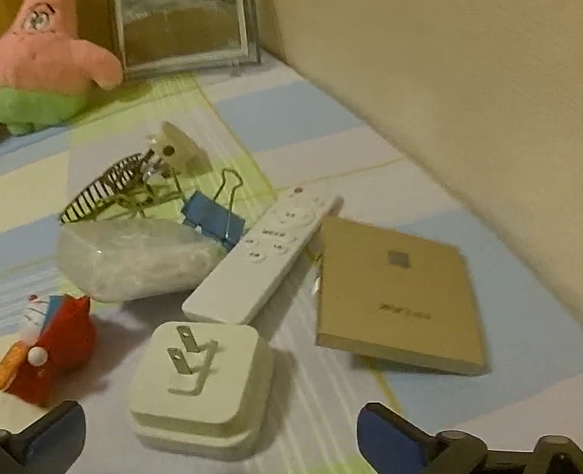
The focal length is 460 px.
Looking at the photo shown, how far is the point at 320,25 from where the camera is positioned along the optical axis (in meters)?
0.469

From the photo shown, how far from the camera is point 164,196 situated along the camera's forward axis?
0.375m

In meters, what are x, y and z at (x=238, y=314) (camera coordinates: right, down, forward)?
(-0.027, 0.040, 0.241)

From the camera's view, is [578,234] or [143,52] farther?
[143,52]

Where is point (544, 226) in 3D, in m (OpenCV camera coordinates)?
(0.150, -0.010, 0.249)

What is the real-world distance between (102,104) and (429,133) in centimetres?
44.1

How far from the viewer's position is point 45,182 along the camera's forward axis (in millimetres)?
441

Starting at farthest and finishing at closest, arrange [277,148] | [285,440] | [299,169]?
1. [277,148]
2. [299,169]
3. [285,440]

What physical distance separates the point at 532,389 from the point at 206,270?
0.638 feet

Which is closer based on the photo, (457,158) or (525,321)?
(525,321)

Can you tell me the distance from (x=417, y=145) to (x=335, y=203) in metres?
0.097

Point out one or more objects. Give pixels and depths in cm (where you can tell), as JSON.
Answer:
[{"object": "clear bag", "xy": [138, 256]}, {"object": "white plug adapter", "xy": [202, 386], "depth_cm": 19.6}]

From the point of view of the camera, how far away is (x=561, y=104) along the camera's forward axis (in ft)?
0.682

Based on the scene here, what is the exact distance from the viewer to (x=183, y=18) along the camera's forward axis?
1.897ft

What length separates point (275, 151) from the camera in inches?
16.17

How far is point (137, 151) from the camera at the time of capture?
45.7 centimetres

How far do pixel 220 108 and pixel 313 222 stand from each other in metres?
0.256

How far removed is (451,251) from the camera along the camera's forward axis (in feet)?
0.889
